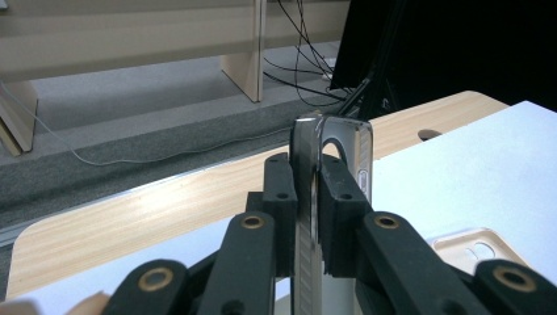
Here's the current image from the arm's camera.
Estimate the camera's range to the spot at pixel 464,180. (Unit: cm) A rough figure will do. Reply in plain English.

Around 36 centimetres.

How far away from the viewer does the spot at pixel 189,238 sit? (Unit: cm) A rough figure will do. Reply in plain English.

Maybe 27 centimetres.

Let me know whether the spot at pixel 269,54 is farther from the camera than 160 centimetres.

Yes

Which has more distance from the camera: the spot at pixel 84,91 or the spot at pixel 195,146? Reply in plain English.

My answer is the spot at pixel 84,91.

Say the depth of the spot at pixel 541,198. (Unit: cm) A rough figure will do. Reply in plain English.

It's 34 centimetres away.

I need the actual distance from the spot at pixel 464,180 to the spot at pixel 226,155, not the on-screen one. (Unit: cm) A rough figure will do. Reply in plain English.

About 118 centimetres apart.

